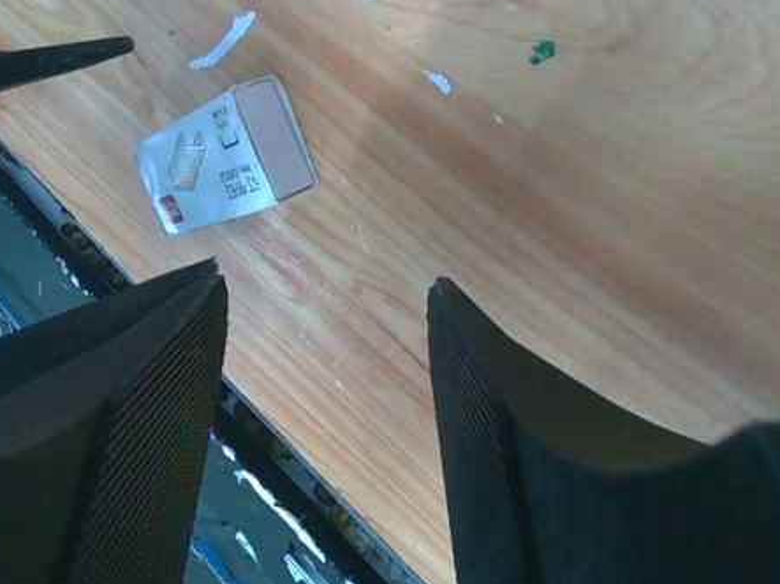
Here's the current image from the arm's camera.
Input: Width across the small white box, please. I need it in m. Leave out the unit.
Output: 0.030
